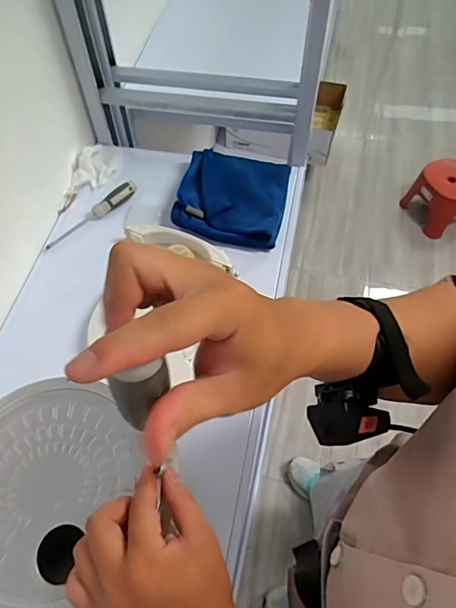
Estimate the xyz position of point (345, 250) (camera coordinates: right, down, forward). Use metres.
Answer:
(0.535, -0.248, 2.172)

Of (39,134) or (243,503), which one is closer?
(39,134)

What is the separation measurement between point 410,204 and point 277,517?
1372mm

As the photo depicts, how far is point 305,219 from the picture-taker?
2.111m

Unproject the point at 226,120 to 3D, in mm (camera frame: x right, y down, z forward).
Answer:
(-4, -352, 883)

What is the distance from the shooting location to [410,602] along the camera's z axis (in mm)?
277

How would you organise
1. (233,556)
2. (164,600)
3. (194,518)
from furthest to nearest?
(233,556) > (194,518) > (164,600)

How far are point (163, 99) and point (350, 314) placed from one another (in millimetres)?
683

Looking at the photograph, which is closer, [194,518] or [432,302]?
[194,518]

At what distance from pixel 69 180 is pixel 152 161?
160mm

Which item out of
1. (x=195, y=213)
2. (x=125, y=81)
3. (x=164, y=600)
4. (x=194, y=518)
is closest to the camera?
(x=164, y=600)

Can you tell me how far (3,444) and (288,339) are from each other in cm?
29.9

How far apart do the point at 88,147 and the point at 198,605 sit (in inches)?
29.98

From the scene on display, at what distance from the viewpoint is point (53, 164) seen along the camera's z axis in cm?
79.8

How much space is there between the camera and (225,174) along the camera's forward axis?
795mm

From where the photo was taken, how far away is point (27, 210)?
774mm

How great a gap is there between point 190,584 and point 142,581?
0.036 metres

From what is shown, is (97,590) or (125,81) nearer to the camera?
(97,590)

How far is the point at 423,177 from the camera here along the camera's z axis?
1893 mm

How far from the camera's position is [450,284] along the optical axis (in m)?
0.421

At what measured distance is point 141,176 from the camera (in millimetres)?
855

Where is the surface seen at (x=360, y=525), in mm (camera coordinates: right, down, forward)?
(102, 173, 373)

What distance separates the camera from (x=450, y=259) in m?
2.028
